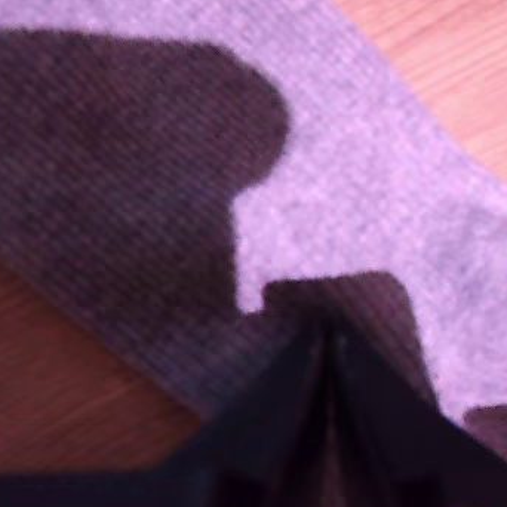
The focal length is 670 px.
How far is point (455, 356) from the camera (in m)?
0.14
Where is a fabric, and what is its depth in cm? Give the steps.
Position in the image: (79, 55)
Edges: (95, 332), (379, 54)
Size in the image = √((379 − 95)² + (332 − 54)²) = 397 px
Real size ≈ 8.1 cm
Distance from the camera = focal length × real size ÷ size in the image = 670 × 8.1 ÷ 397 = 13.7 cm
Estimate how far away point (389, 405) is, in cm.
9.5
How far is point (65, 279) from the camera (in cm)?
12.5
